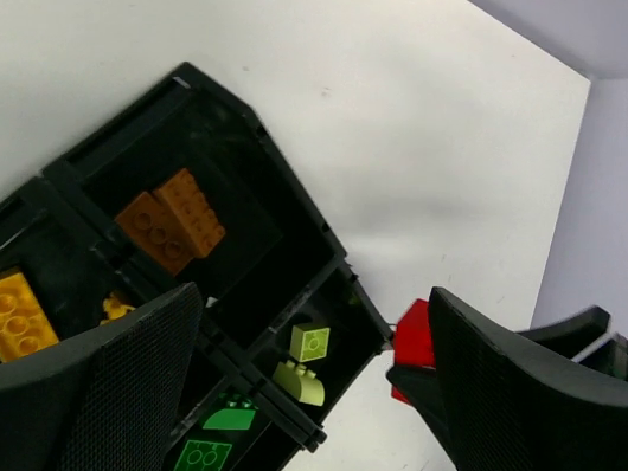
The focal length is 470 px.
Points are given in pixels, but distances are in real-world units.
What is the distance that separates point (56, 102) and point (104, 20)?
6.3 centimetres

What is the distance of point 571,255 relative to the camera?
769mm

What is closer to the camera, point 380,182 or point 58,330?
point 58,330

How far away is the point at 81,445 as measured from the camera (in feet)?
0.267

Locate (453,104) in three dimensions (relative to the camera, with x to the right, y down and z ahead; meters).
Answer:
(0.164, -0.154, 0.537)

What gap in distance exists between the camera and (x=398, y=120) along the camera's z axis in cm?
49.0

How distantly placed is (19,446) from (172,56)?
12.73 inches

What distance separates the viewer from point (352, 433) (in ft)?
1.850

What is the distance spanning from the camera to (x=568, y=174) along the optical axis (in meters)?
0.751

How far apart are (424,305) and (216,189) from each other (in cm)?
19.3

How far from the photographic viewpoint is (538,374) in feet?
0.251

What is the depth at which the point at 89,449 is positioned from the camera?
0.084 metres

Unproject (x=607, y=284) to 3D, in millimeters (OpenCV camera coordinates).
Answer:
(473, 79, 725)

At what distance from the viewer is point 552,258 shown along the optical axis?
31.20 inches

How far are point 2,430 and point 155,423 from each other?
56 mm

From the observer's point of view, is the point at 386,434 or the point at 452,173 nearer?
the point at 452,173

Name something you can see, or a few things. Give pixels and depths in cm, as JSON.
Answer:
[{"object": "yellow brick", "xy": [10, 315], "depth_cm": 29.3}]

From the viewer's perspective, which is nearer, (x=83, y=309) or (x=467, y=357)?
(x=467, y=357)
